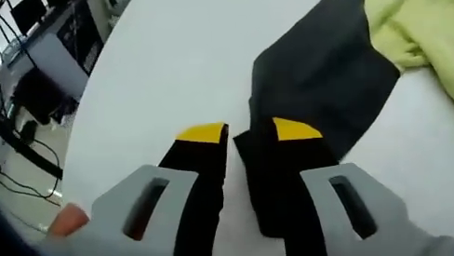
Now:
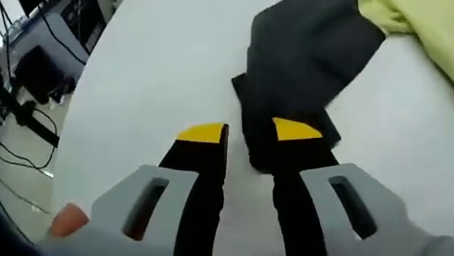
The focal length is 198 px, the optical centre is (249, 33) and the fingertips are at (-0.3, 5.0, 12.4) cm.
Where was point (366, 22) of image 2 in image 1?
[379, 58]
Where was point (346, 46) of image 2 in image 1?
[359, 90]
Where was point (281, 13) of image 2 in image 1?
[285, 51]
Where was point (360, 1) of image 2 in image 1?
[371, 31]
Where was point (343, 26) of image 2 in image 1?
[355, 65]
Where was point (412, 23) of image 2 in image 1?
[426, 52]
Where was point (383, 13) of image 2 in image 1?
[397, 45]
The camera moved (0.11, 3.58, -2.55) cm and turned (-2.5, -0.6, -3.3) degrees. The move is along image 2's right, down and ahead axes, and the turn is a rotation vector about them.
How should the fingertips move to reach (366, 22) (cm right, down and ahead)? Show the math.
In image 1: (379, 58)
Lens distortion: too large to triangulate
Depth ≈ 18.6 cm
Right of the camera ≈ 12.5 cm
Down from the camera ≈ -1.1 cm
From the fingertips = (right, down, depth) - fingertips = (12.5, -1.1, 18.6) - (-0.3, 5.0, 12.4) = (12.8, -6.1, 6.2) cm
Between the fingers? no
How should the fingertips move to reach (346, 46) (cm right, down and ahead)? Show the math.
In image 1: (359, 90)
Lens distortion: too large to triangulate
Depth ≈ 17.3 cm
Right of the camera ≈ 9.3 cm
Down from the camera ≈ 1.2 cm
From the fingertips = (right, down, depth) - fingertips = (9.3, 1.2, 17.3) - (-0.3, 5.0, 12.4) = (9.6, -3.8, 4.9) cm
Between the fingers? no
